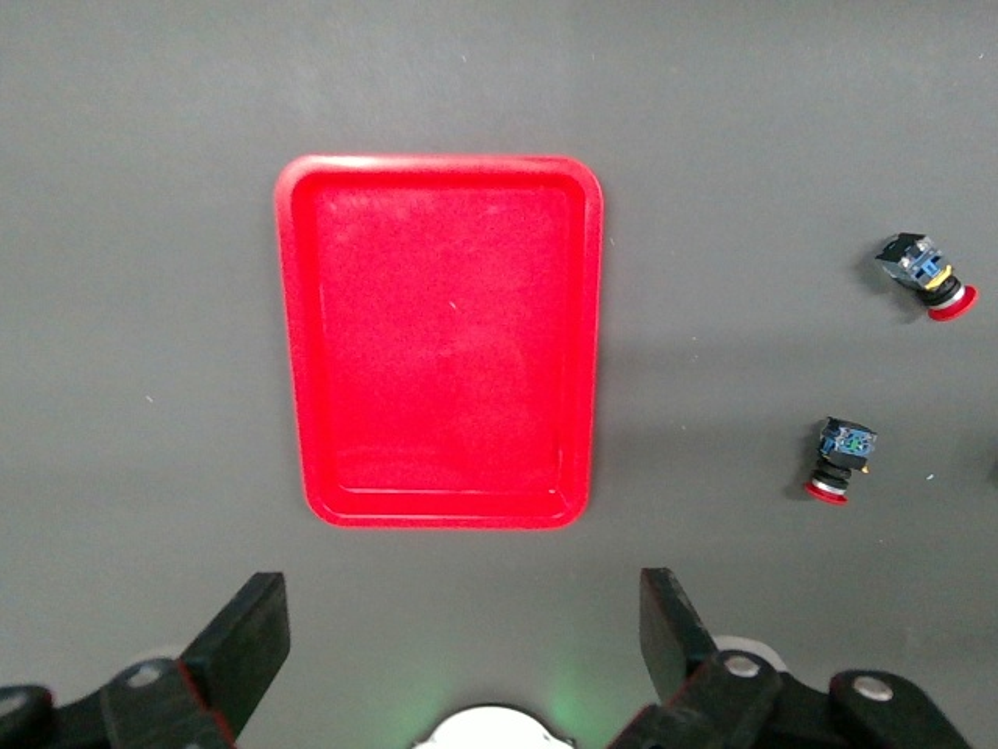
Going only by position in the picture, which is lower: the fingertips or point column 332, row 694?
point column 332, row 694
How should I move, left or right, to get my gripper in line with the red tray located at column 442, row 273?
left
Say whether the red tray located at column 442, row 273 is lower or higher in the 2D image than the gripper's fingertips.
higher
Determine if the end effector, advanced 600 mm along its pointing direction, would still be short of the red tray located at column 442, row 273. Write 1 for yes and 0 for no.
0
